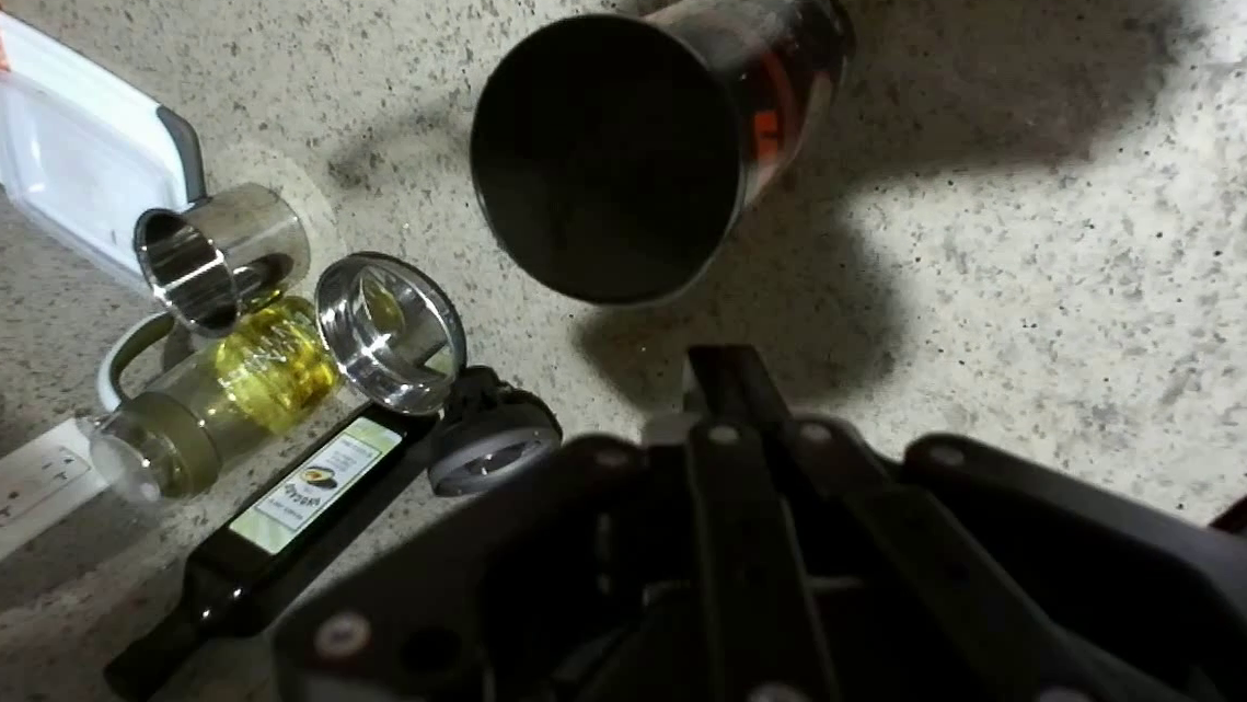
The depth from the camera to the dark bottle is 20.0 inches.
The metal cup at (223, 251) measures 4.7 inches across.
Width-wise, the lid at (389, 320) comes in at 5.0 inches.
